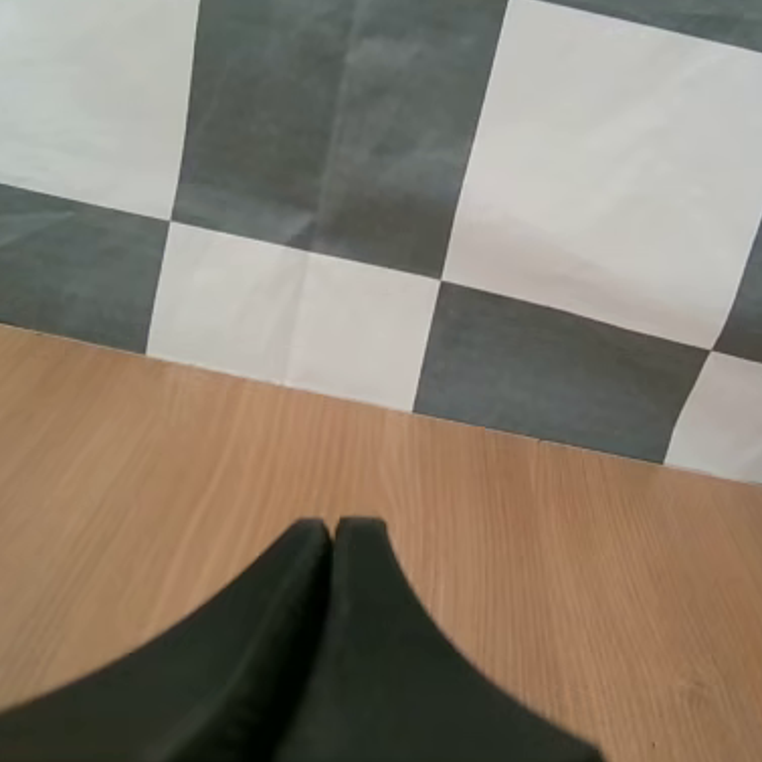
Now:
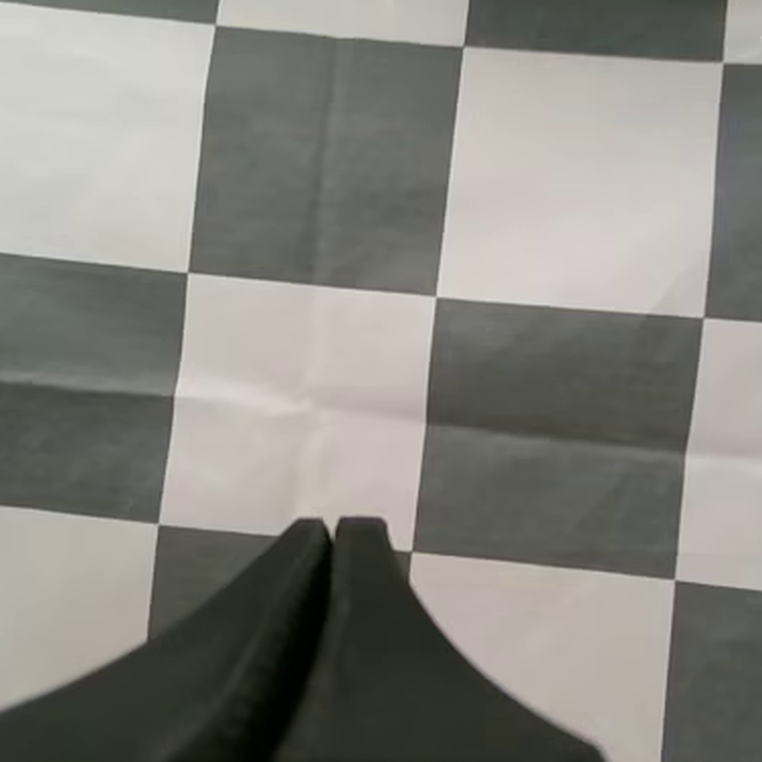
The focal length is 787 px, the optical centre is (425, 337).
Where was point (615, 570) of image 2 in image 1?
[748, 45]
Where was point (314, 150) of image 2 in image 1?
out of view
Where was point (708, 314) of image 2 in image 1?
out of view
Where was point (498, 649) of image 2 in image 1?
[592, 124]
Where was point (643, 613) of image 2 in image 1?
out of view
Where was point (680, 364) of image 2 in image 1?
out of view
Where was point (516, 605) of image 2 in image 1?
[623, 74]
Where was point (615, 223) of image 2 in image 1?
out of view
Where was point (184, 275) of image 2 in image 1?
out of view
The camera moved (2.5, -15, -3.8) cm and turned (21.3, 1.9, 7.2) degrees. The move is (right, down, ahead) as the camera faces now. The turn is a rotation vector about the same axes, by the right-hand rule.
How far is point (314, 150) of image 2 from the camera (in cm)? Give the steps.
Same point in image 1: out of view, so can't triangulate
Estimated depth ≈ 48.2 cm
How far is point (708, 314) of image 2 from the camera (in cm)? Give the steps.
Same point in image 1: out of view, so can't triangulate
Estimated depth ≈ 45.3 cm
